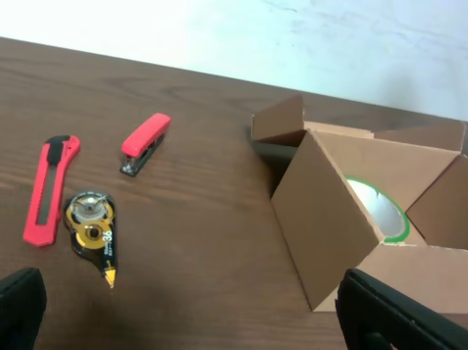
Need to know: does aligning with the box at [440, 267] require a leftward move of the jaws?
no
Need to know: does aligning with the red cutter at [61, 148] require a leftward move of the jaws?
yes
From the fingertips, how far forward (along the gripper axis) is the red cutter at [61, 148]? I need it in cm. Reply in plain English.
The forward distance from the fingertips along the approach axis to the red cutter at [61, 148] is 24.9 cm.
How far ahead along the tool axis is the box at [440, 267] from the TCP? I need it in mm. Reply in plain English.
To be level with the box at [440, 267], the gripper must still advance 113 mm.
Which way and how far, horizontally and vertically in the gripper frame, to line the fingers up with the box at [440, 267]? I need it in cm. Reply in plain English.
In the gripper's frame, pointing the fingers straight at the box at [440, 267] calls for a shift of 19.1 cm to the right and 9.6 cm down.
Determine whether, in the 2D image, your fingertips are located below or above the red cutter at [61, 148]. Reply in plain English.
In the 2D image, the fingertips are below the red cutter at [61, 148].
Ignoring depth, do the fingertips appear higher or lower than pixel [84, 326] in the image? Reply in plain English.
In the image, the fingertips appear higher than pixel [84, 326].
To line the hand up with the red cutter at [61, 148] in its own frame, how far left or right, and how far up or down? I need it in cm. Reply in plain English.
In the gripper's frame, pointing the fingers straight at the red cutter at [61, 148] calls for a shift of 13.7 cm to the left and 5.4 cm down.
